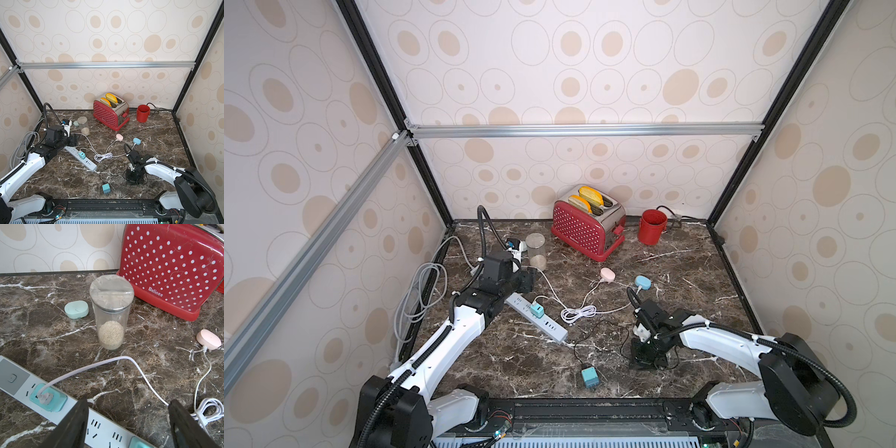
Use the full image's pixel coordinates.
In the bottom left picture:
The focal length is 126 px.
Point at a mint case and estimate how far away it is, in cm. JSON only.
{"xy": [76, 309], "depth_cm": 32.3}
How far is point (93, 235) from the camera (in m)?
0.393
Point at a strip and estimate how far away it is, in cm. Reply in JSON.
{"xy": [8, 377], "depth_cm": 23.1}
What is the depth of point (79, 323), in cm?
33.6
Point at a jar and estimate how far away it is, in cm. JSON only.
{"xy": [111, 315], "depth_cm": 19.0}
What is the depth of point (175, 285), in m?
0.310
